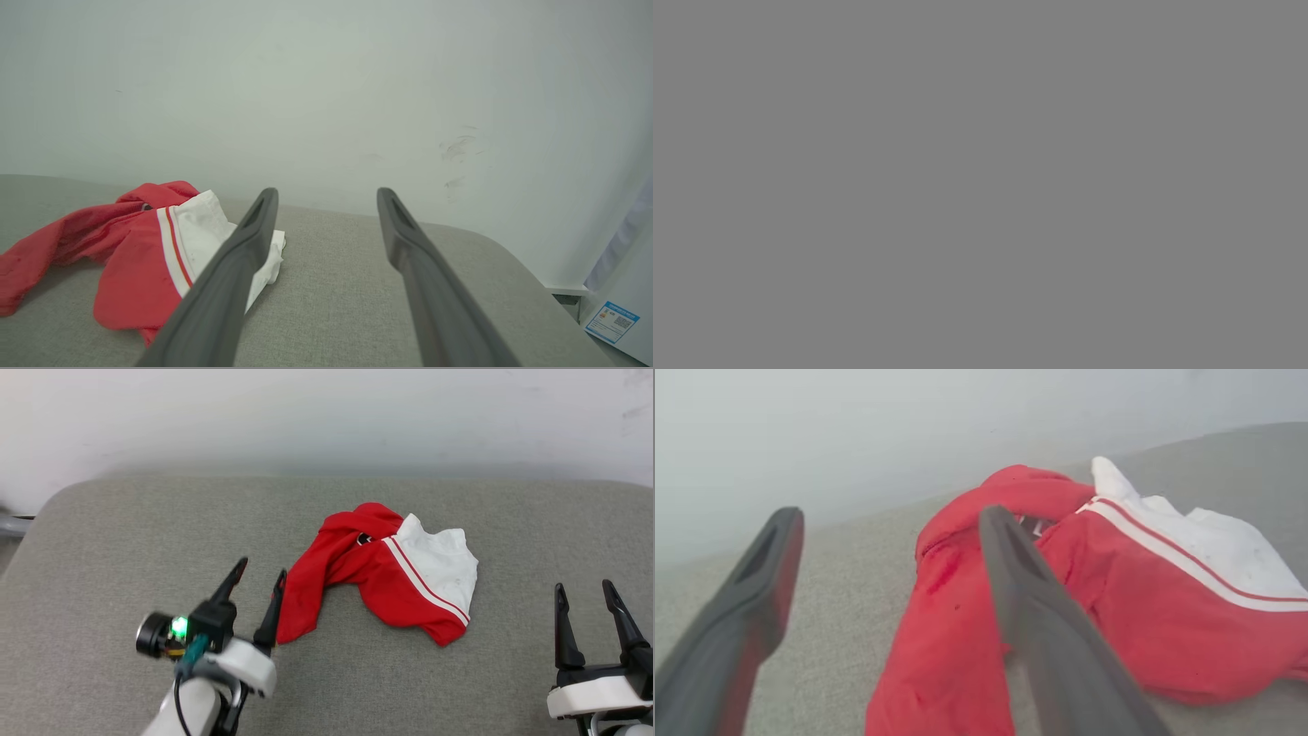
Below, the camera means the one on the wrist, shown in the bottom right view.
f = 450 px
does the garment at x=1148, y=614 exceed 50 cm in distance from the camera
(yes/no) No.
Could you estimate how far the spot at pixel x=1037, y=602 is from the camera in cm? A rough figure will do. 8 cm.
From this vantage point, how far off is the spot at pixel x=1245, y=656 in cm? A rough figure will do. 25 cm.
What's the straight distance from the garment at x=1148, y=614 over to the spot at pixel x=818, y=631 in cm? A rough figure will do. 20 cm.
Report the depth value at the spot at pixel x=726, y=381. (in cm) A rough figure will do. 46 cm.
